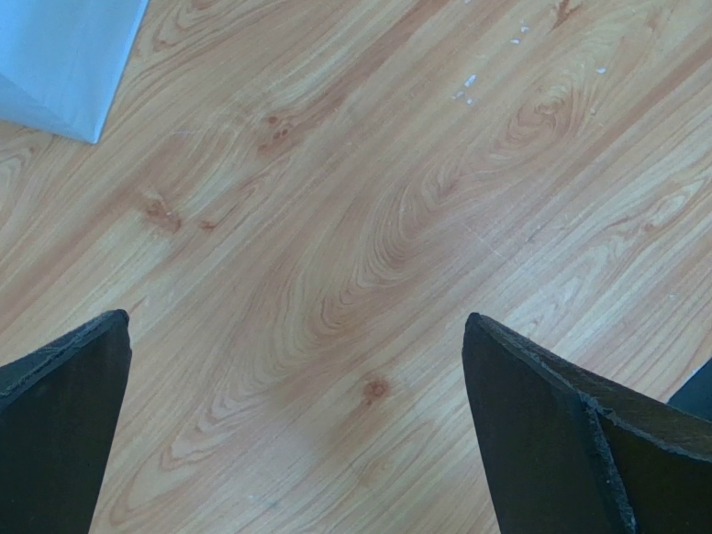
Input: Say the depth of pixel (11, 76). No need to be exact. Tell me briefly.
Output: It's 27 centimetres away.
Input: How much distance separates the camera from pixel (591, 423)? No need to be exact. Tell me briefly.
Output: 9 centimetres or so.
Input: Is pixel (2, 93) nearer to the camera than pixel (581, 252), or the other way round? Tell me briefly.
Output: pixel (2, 93)
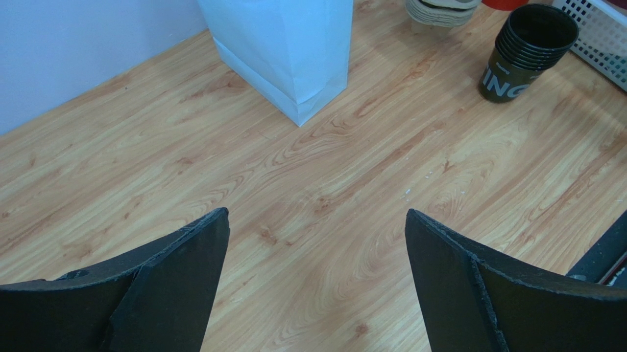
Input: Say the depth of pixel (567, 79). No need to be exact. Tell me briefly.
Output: It's 54 centimetres away.
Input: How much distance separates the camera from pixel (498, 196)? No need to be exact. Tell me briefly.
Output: 46 centimetres or so.
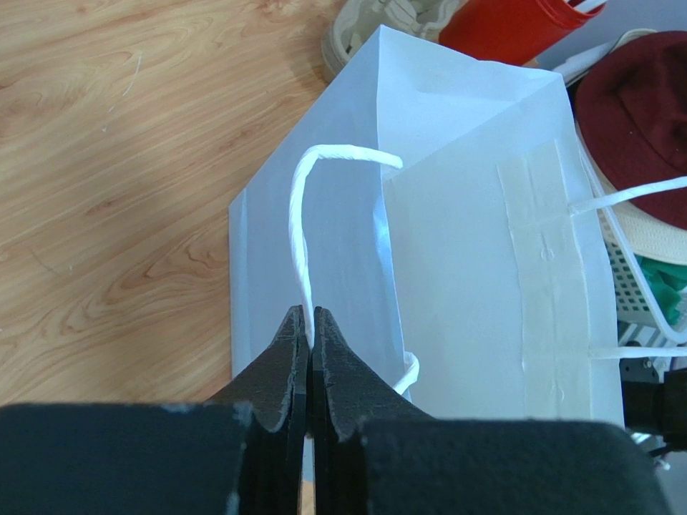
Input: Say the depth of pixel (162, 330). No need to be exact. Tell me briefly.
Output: It's 38 centimetres away.
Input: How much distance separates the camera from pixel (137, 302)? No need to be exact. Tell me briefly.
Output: 37 centimetres or so.
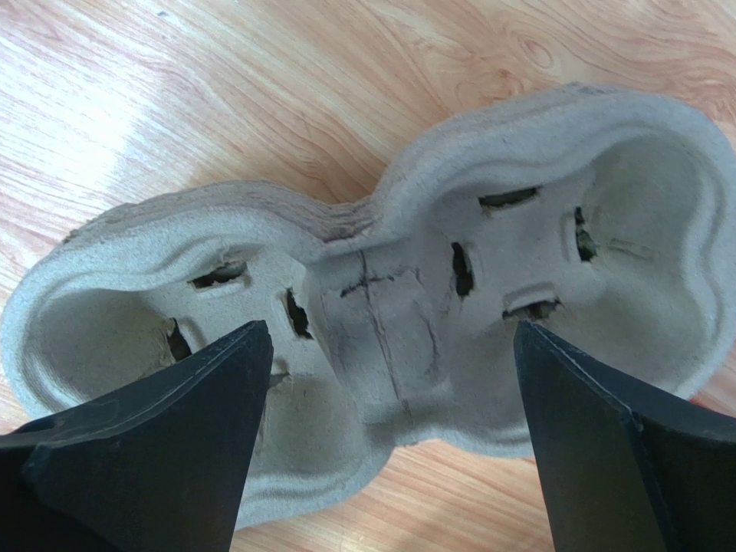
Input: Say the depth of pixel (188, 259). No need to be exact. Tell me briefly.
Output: It's 13 centimetres away.
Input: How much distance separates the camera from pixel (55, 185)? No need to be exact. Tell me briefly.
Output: 20 centimetres or so.
